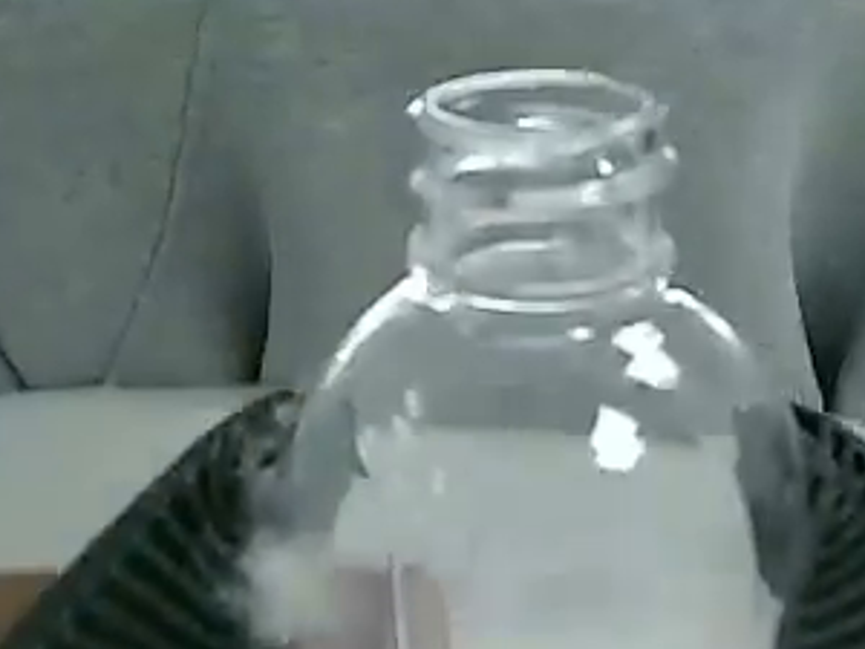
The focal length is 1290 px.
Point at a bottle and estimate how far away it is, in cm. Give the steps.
Position in the image: (529, 569)
Edges: (286, 507), (803, 507)
Size in the image = 803 − 286 = 517 px
Physical size ≈ 4.2 cm
Distance = focal length × physical size / size in the image = 1290 × 4.2 / 517 = 10.5 cm
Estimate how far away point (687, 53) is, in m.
0.442
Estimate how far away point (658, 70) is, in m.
0.445
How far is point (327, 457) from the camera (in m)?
0.107
